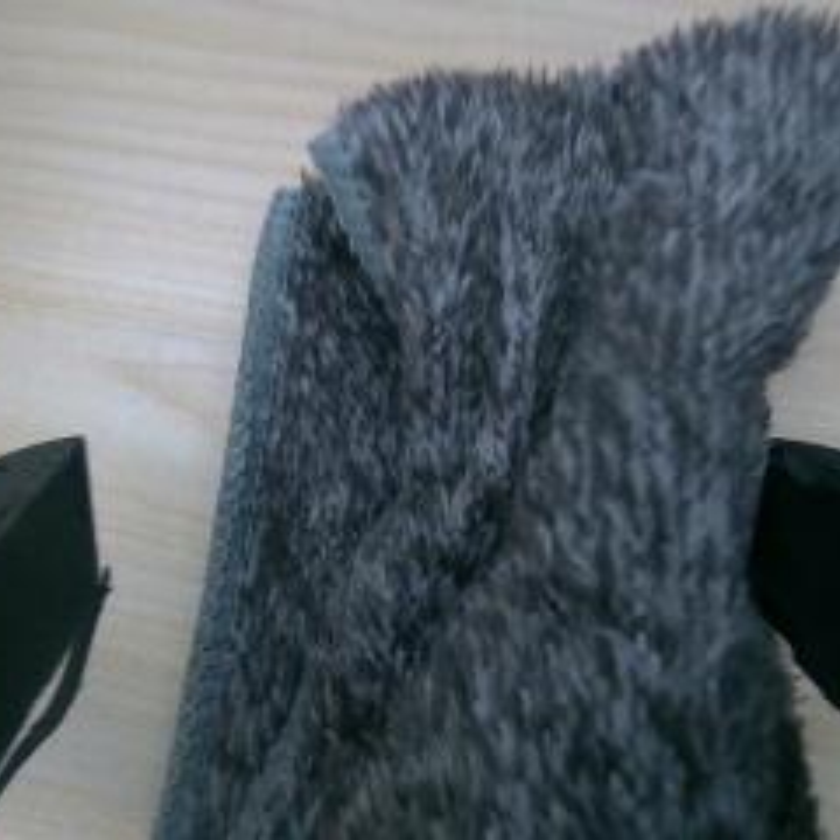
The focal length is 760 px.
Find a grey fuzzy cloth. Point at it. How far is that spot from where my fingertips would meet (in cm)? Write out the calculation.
Where the fingertips would meet: at (415, 478), depth ≈ 11.2 cm
Grey fuzzy cloth: at (544, 456), depth ≈ 8.5 cm
Forward = object depth − fingertip depth = 8.5 − 11.2 = -2.7 cm
Right of the fingertips ≈ 1.2 cm
Down from the fingertips ≈ -0.4 cm
Distance = √(forward² + right² + down²) = √((-2.7)² + 1.2² + (-0.4)²) = 3.0 cm
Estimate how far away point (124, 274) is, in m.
0.15
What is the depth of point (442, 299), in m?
0.10
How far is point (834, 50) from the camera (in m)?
0.09
